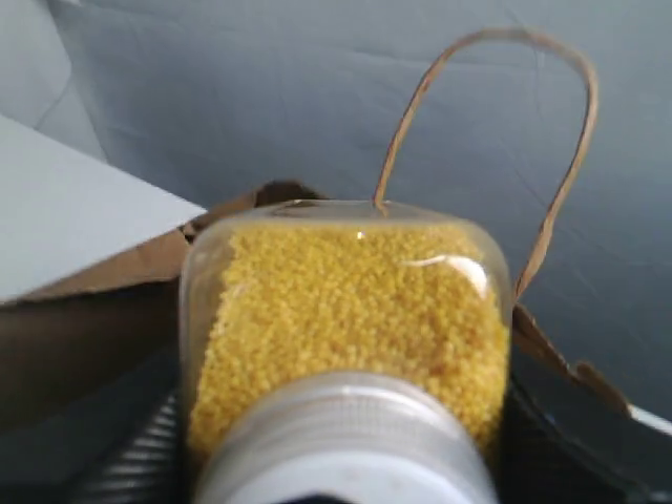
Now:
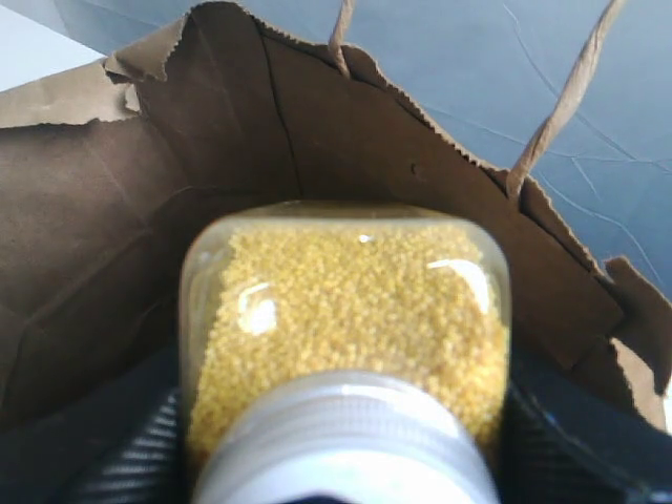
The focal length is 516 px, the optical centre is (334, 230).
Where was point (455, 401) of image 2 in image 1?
moved
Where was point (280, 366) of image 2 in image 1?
moved
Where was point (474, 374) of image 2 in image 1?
moved
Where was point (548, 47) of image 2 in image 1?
[540, 167]
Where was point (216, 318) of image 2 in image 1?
moved
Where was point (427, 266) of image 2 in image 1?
moved
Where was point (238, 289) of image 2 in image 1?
moved
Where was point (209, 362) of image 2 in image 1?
moved
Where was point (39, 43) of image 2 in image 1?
[92, 172]
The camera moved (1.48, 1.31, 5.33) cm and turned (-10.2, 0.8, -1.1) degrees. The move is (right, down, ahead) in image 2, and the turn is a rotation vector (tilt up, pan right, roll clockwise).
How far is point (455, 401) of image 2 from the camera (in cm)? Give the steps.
Same point in image 1: it moved, so can't triangulate
Depth by eye ≈ 7.7 cm
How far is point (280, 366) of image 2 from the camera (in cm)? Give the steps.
Same point in image 1: it moved, so can't triangulate
Depth by eye ≈ 7.6 cm
